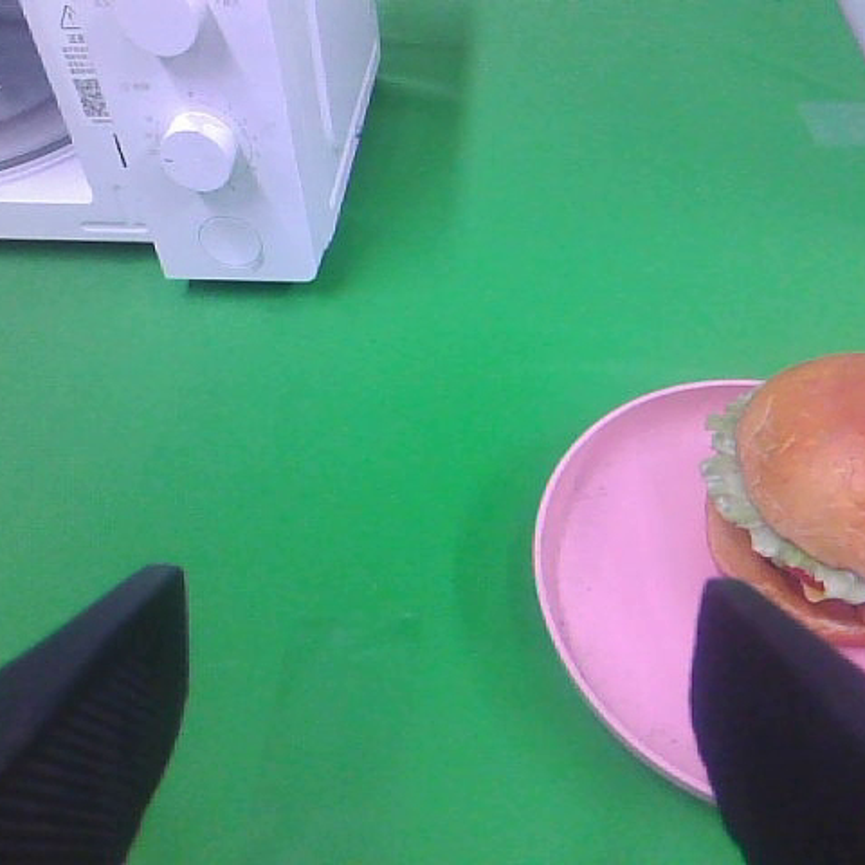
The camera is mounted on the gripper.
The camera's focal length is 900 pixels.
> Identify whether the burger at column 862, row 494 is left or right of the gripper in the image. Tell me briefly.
The burger at column 862, row 494? right.
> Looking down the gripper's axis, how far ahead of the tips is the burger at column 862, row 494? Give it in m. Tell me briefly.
That'd be 0.194 m.
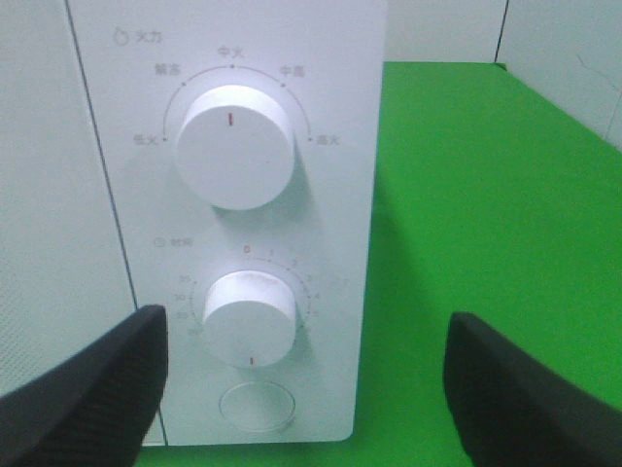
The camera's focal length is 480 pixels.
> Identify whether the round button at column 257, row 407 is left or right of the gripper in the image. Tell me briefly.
The round button at column 257, row 407? left.
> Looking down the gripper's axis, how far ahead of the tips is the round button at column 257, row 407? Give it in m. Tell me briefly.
That'd be 0.087 m.
